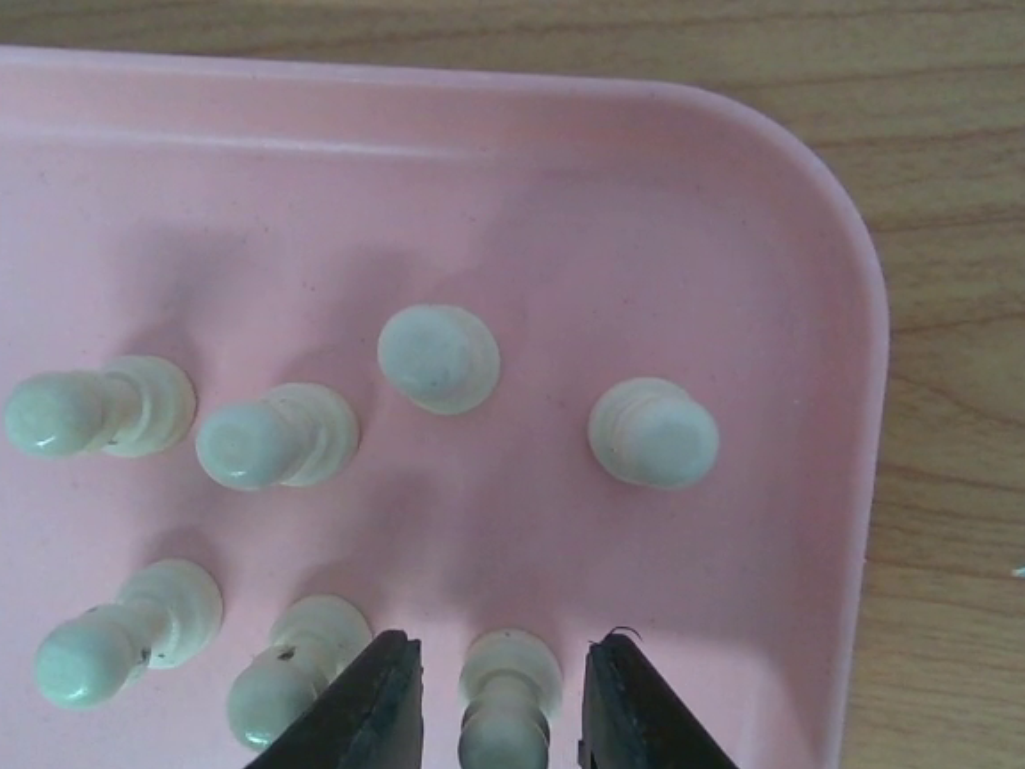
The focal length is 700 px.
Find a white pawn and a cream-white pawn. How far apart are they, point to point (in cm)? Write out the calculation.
White pawn: at (166, 613), depth: about 10.0 cm
Cream-white pawn: at (509, 675), depth: about 10.1 cm
Gap in the image plane: about 5.0 cm
Depth gap = 10.1 - 10.0 = 0.1 cm
Straight-line distance = sqrt(gap in the image plane^2 + depth gap^2) = sqrt(5.0^2 + 0.1^2) = 5.0 cm
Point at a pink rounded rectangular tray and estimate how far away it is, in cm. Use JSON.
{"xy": [228, 218], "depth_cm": 10.7}
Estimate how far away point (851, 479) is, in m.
0.095
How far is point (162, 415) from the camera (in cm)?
10.3
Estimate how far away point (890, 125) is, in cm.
10.3
